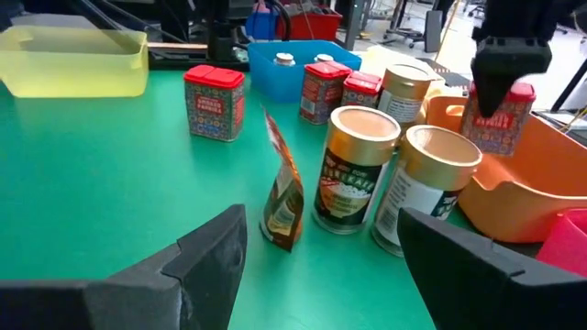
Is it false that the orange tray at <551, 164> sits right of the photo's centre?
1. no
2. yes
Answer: 1. no
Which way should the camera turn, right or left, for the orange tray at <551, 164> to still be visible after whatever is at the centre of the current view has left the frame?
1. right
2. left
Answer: 1. right
